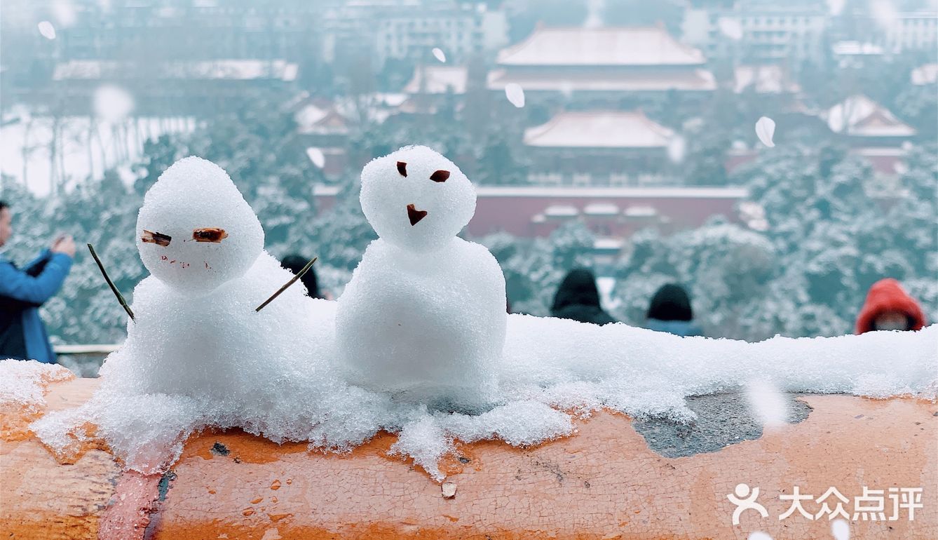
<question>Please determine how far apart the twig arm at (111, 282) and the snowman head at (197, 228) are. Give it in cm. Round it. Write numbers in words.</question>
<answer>Nine centimetres</answer>
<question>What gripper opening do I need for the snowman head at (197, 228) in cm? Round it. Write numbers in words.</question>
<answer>Nine centimetres</answer>
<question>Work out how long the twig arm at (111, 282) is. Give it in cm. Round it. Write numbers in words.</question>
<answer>Seven centimetres</answer>
